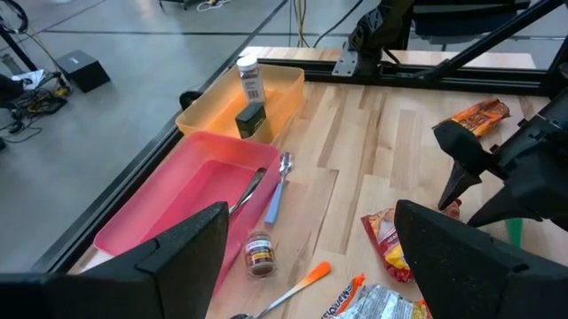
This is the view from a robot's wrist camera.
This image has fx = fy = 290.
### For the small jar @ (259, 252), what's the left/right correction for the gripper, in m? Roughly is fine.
Left: 0.05 m.

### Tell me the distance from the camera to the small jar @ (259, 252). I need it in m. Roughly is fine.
Approx. 0.38 m.

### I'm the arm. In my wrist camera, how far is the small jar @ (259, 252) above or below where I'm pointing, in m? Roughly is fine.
Down: 0.19 m.

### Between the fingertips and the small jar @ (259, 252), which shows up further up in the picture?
The fingertips.

